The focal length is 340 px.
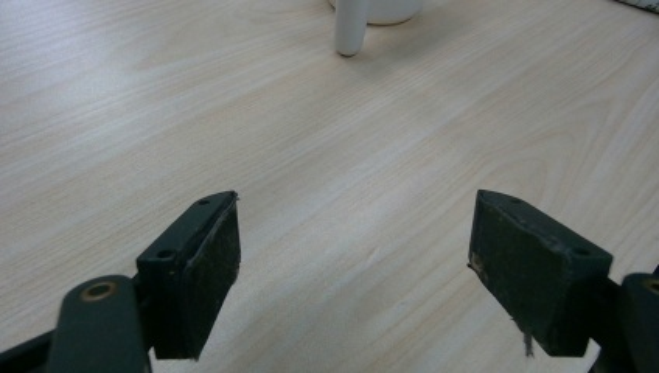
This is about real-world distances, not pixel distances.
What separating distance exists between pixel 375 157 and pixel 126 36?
0.557ft

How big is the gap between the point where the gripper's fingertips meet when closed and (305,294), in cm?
4.1

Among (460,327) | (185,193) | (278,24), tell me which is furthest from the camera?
(278,24)

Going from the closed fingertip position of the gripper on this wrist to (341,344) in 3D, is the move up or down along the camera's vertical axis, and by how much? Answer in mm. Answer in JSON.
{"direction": "down", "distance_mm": 49}

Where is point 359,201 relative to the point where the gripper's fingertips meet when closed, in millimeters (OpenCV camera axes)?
(4, -1, 39)

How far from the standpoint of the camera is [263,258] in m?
0.135

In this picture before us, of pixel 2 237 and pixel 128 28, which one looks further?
pixel 128 28

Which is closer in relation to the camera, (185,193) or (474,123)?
(185,193)

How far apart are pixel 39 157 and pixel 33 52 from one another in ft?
0.269

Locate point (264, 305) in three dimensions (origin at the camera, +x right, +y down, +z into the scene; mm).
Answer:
(-24, 44, 125)

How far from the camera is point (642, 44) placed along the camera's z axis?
0.241 meters

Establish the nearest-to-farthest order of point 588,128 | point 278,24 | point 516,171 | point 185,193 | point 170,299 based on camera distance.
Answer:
1. point 170,299
2. point 185,193
3. point 516,171
4. point 588,128
5. point 278,24

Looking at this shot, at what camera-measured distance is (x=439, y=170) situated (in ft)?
0.545

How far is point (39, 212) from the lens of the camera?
5.45 inches

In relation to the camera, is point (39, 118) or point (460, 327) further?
point (39, 118)

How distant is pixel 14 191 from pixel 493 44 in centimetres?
27.8

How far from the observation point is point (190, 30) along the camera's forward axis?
0.212 m

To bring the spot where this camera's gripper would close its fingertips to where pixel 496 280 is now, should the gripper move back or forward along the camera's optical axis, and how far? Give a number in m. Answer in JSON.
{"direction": "back", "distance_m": 0.026}

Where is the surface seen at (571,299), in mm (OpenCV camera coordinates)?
(47, 22, 65)

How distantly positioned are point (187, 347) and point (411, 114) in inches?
6.19

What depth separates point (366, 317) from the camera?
0.125 meters

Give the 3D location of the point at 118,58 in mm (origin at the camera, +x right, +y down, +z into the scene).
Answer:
(-122, -74, 193)

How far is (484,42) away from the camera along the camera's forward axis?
8.98 inches

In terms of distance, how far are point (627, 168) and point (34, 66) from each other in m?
0.323

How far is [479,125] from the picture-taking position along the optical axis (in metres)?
0.185

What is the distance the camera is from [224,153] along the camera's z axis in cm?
16.2

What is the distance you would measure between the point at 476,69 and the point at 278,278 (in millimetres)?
177
